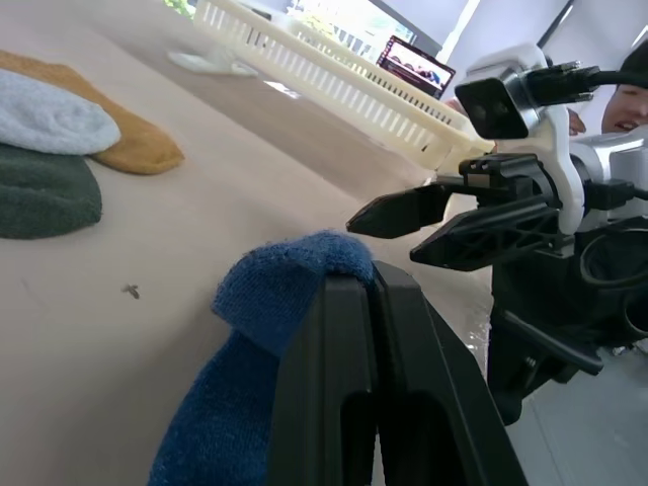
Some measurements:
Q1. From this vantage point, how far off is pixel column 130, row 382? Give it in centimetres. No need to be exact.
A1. Approx. 14 centimetres.

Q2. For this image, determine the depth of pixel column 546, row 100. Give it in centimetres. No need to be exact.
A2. Approx. 20 centimetres.

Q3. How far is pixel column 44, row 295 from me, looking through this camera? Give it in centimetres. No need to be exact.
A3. Approx. 15 centimetres.

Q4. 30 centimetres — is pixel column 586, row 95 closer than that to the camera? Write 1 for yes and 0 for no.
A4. 1

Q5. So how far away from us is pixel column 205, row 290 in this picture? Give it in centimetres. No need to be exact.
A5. Approx. 19 centimetres.

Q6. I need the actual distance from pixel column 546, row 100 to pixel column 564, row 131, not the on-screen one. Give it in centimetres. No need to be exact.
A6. Approx. 2 centimetres.

